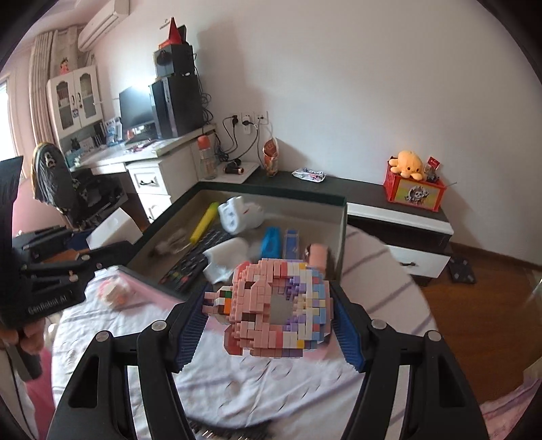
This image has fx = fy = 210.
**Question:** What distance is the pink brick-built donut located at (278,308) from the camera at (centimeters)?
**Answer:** around 8.9 centimetres

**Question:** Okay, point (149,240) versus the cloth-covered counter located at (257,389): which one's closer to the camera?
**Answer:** the cloth-covered counter located at (257,389)

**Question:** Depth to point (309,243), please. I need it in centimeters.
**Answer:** around 31.2 centimetres

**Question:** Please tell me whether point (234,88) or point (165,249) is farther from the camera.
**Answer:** point (234,88)

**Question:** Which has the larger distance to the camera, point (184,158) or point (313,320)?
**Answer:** point (184,158)

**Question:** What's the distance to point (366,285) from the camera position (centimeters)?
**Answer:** around 24.2 centimetres

